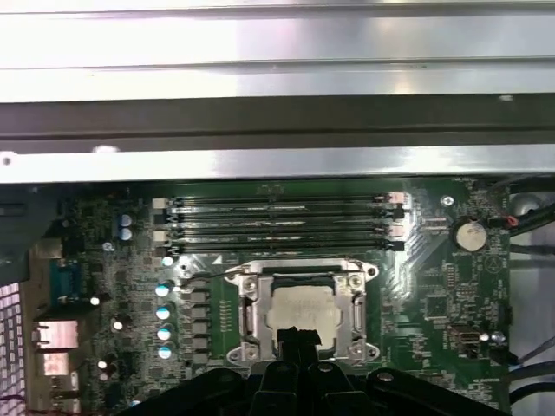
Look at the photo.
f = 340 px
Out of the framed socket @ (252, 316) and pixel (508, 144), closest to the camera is pixel (508, 144).
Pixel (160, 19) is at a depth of 248 mm.
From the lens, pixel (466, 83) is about 254 mm away.
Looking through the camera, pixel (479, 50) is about 253 mm away.
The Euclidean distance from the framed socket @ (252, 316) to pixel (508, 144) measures 185 mm.
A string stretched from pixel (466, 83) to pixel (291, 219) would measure 167 mm.
